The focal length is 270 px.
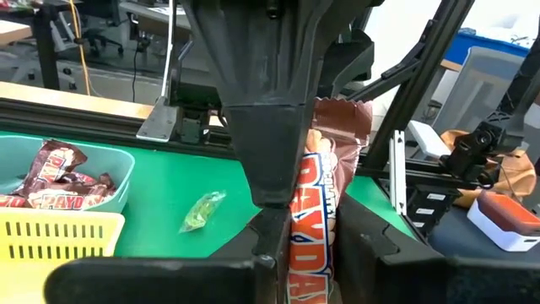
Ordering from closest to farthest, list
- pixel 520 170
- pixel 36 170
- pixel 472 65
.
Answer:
1. pixel 36 170
2. pixel 520 170
3. pixel 472 65

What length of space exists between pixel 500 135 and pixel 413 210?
22.8 centimetres

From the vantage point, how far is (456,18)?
404mm

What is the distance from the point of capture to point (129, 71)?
115.39 inches

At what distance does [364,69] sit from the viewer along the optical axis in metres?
0.158

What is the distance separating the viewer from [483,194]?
1.014m

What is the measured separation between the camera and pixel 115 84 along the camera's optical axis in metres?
2.570

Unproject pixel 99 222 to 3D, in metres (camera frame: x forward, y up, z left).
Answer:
(0.247, -0.062, 0.158)

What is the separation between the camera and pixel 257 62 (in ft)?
0.285

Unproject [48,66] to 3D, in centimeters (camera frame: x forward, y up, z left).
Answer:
(169.1, 55.5, 140.2)

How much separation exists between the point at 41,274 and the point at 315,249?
0.282 meters

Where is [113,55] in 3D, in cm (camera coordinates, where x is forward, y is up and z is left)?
(312.1, 114.8, 183.3)

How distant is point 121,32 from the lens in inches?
124.44

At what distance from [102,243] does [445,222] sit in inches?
43.95

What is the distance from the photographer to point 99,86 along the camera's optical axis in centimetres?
244.2

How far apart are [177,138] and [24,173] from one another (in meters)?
0.205

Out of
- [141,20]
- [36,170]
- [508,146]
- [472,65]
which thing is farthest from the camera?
[472,65]

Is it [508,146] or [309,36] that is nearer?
[309,36]

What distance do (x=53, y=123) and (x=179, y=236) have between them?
29.5 centimetres

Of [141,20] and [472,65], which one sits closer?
[141,20]

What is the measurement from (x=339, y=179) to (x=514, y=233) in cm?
115.8

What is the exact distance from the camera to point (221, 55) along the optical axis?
0.290 ft

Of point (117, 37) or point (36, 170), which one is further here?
point (117, 37)
